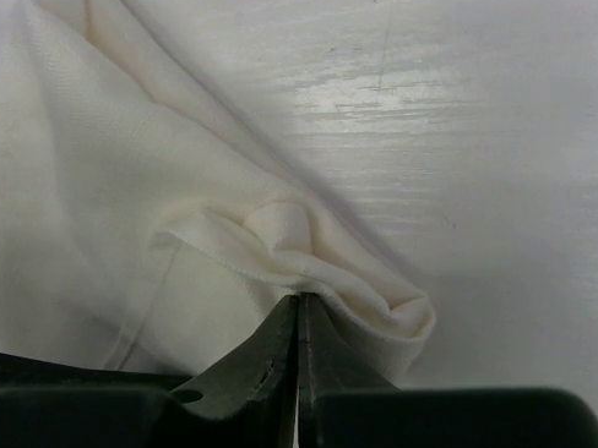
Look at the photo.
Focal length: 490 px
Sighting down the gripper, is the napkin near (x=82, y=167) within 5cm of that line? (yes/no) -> no
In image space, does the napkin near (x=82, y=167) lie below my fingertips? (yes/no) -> no
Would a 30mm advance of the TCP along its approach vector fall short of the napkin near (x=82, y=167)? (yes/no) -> yes
